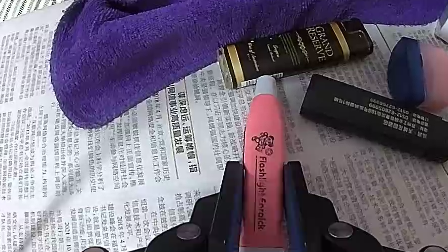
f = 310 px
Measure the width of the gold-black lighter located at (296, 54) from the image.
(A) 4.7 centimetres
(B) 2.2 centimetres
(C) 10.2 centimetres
(B) 2.2 centimetres
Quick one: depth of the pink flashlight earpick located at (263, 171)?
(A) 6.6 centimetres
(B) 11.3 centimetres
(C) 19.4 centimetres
(B) 11.3 centimetres
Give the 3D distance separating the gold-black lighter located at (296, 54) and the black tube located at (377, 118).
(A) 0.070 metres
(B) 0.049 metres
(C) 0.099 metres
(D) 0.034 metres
(B) 0.049 metres
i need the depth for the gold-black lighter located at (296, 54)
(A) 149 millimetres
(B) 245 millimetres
(A) 149 millimetres
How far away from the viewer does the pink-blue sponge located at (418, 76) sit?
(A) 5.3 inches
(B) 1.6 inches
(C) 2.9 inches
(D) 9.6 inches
(A) 5.3 inches
